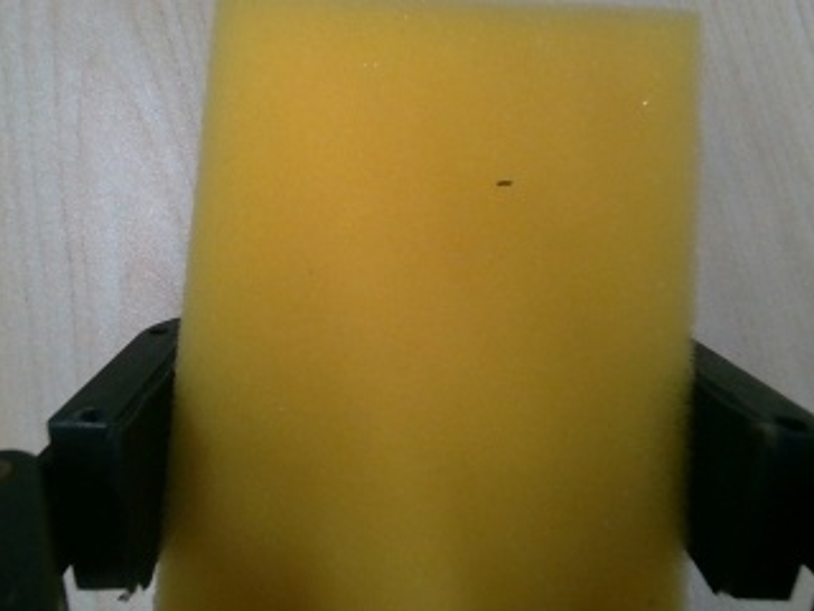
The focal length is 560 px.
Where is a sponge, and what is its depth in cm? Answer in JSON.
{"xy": [438, 316], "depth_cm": 7.1}
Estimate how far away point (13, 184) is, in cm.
11.4
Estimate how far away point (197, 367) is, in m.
0.07
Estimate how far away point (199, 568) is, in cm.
7.2
